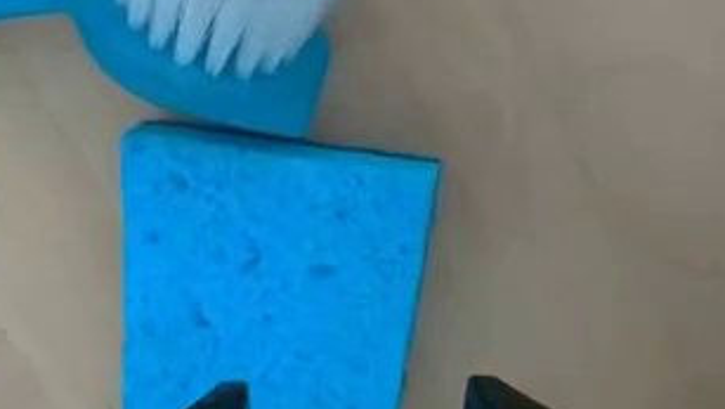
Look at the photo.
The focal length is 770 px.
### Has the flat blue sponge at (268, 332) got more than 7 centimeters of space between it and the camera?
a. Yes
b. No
a

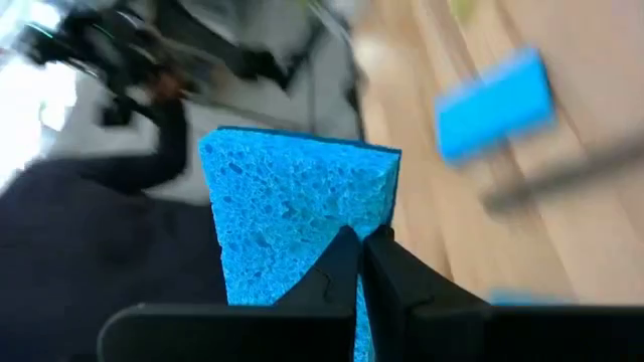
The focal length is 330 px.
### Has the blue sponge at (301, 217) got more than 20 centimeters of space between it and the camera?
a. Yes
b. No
b

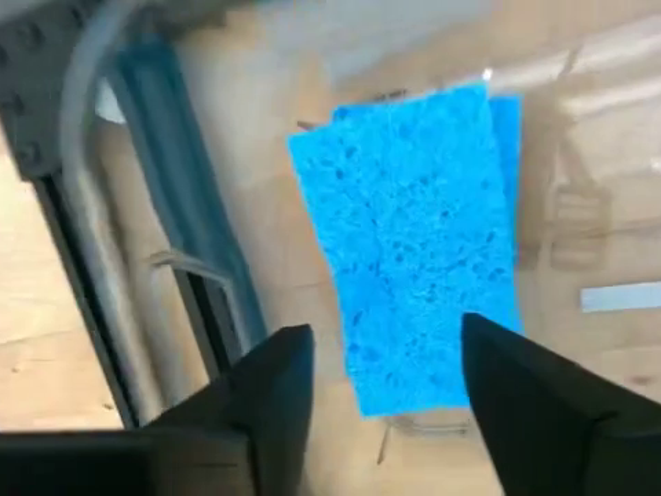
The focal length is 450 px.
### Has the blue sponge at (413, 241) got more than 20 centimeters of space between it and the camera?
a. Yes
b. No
b

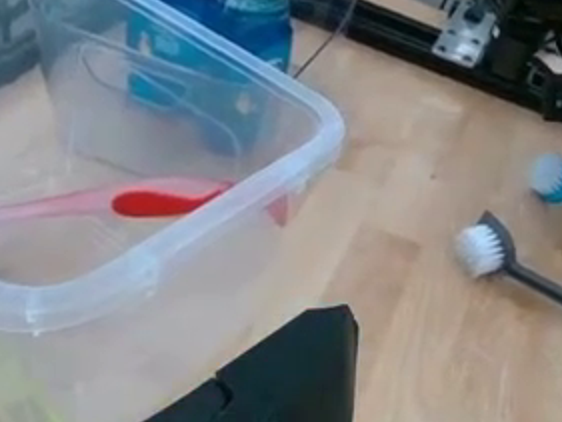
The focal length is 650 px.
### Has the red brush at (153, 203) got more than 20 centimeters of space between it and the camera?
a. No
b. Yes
b

